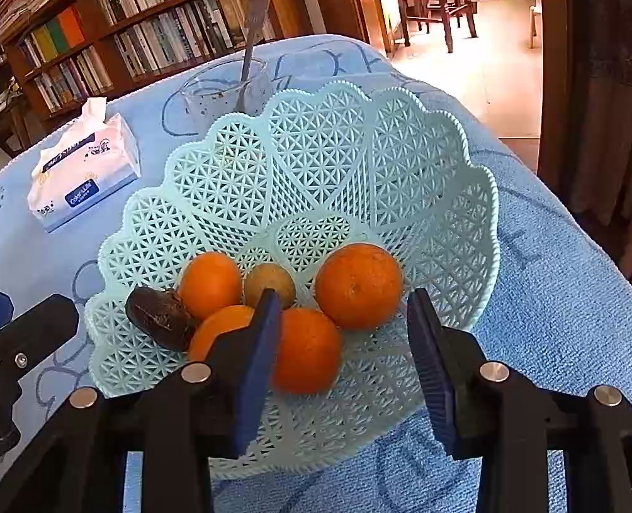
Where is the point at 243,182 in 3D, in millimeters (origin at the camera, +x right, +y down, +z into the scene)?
(-49, -49, 253)

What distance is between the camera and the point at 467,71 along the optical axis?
1951 mm

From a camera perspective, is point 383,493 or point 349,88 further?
point 349,88

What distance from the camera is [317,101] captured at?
0.739 feet

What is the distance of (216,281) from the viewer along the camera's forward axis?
201 millimetres

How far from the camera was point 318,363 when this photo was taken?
0.153m

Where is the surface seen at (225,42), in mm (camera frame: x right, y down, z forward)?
(-325, -725, 1162)

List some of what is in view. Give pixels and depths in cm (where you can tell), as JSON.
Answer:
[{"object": "tissue pack", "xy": [85, 172], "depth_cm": 32.4}, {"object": "mint lattice basket", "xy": [346, 144], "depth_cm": 22.8}, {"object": "dark purple fruit", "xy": [157, 317], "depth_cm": 17.5}, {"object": "spoon", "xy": [248, 49], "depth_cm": 29.2}, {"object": "small brown fruit", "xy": [270, 283]}]

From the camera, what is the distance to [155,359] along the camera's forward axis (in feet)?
0.618

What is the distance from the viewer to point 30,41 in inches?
54.14

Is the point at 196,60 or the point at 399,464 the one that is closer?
the point at 399,464

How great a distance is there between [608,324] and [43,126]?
2.418 metres

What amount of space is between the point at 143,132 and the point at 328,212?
11.79 inches

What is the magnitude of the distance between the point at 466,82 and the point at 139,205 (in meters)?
2.117

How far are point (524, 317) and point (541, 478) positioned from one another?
11.1 centimetres

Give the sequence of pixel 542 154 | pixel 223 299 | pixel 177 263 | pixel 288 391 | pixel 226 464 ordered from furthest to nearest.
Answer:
pixel 542 154, pixel 177 263, pixel 223 299, pixel 288 391, pixel 226 464

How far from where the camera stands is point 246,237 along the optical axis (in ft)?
0.819

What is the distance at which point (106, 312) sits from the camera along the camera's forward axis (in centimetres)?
19.2
